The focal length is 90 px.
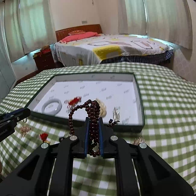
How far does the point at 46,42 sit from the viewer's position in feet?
5.802

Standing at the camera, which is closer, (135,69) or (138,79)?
(138,79)

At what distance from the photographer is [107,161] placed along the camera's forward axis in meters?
0.141

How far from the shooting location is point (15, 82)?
1.674 m

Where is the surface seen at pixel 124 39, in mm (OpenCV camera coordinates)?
(329, -711, 949)

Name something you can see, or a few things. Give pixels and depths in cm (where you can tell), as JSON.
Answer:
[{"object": "dark red bead string", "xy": [92, 108]}, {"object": "white bangle", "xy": [52, 106]}, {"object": "red tassel", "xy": [43, 136], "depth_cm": 17.9}, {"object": "green checked tablecloth", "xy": [169, 113], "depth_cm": 19.7}, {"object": "white-lined tray", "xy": [140, 105], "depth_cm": 19.5}]

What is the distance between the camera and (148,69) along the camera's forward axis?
0.433 m

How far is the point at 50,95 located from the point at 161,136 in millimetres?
366

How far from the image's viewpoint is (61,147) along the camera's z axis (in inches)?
2.37

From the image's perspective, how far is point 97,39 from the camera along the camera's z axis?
1.051 m

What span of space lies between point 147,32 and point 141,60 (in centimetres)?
111.5

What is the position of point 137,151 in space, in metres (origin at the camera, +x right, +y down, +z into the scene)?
(0.032, 0.043, 0.060)

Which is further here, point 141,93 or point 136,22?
point 136,22

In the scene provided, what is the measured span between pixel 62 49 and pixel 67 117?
4.548 feet

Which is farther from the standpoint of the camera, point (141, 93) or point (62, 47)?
point (62, 47)

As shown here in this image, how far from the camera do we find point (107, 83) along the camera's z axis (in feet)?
1.069

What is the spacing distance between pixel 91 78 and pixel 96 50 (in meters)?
0.300

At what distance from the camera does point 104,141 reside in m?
0.072
